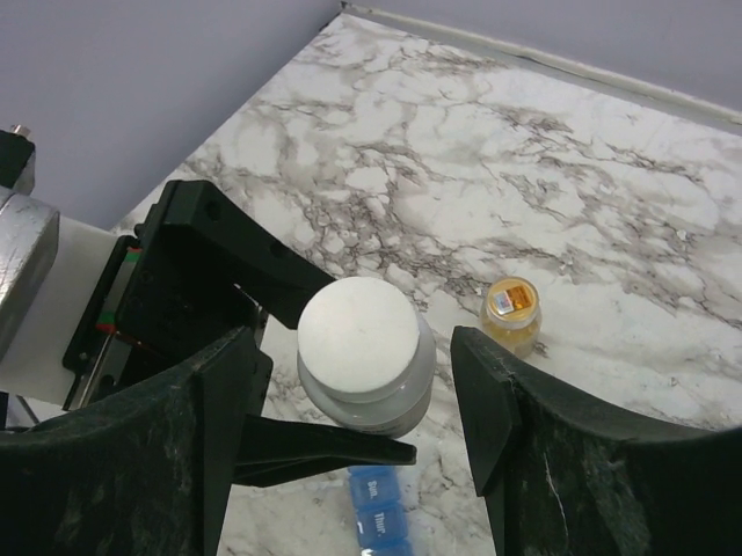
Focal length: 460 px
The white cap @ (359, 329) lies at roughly 14.2 centimeters from the camera.
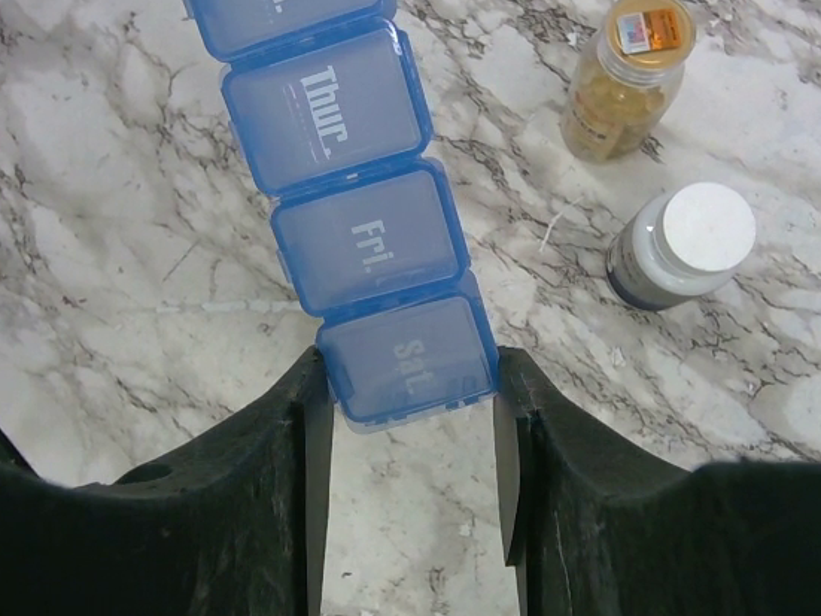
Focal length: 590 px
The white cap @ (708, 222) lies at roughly 24.2 centimeters from the camera.
